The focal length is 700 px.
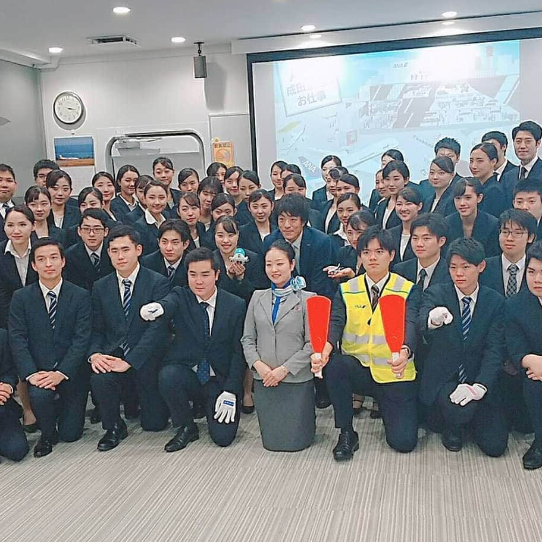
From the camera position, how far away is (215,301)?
358 cm

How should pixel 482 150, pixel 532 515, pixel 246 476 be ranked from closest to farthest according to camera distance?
pixel 532 515, pixel 246 476, pixel 482 150

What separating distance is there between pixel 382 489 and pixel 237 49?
19.5 ft

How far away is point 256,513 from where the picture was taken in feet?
8.87

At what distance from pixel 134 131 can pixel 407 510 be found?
6.68 metres

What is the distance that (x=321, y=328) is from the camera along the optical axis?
10.3 ft

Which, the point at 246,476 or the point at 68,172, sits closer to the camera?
the point at 246,476

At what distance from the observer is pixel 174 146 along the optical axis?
8448 millimetres

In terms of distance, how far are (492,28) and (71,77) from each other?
4804 mm

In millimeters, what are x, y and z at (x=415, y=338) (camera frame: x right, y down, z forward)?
(680, 317, 3309)

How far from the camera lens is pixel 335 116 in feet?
25.9

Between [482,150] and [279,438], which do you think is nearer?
[279,438]

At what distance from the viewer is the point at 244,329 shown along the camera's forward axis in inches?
138

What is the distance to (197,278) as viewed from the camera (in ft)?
11.5

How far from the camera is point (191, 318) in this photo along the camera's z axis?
3559 millimetres

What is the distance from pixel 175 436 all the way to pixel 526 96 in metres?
5.64

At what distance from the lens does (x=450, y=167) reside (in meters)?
4.51

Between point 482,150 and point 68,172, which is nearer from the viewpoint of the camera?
point 482,150

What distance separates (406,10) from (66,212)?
3.96 metres

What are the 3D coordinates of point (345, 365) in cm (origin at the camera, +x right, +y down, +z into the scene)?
(35, 45, 335)

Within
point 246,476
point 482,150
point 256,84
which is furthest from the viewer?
point 256,84

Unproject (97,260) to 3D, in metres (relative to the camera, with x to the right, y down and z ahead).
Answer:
(-1.01, -0.06, 4.08)

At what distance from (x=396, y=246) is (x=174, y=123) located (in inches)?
196
